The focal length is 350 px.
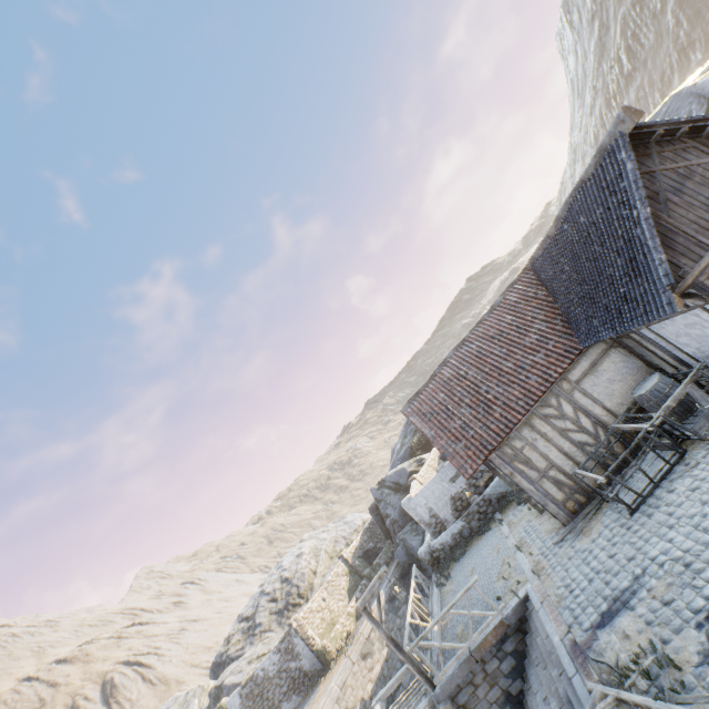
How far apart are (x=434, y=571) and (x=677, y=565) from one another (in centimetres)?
1186

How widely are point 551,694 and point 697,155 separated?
11.8 m

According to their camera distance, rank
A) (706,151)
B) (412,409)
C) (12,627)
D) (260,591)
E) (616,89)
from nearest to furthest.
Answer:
(706,151)
(412,409)
(260,591)
(12,627)
(616,89)

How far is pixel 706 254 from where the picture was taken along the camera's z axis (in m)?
6.96

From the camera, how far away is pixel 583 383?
1077 cm

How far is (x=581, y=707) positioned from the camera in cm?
629

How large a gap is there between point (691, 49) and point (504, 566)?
90.2 m

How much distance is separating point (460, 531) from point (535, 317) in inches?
412

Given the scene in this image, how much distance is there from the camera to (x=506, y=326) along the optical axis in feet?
43.7

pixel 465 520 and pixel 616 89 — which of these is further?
pixel 616 89

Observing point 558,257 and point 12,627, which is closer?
point 558,257

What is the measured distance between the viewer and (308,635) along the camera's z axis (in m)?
21.4

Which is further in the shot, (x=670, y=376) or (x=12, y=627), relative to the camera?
(x=12, y=627)

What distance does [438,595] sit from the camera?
1470 cm

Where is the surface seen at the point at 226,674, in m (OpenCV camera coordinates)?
(-8.85, 22.12, 24.53)

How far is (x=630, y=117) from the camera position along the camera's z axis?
6.83 m

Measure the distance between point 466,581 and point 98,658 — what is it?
216 feet

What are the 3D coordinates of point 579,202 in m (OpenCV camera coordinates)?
(5.84, -3.95, 9.19)

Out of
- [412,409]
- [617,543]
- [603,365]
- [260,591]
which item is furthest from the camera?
[260,591]

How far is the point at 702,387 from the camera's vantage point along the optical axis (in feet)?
31.7

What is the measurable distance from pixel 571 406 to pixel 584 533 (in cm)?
350

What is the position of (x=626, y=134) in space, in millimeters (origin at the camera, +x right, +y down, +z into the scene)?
(5469, -4422, 7129)

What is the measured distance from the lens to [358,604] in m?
10.8
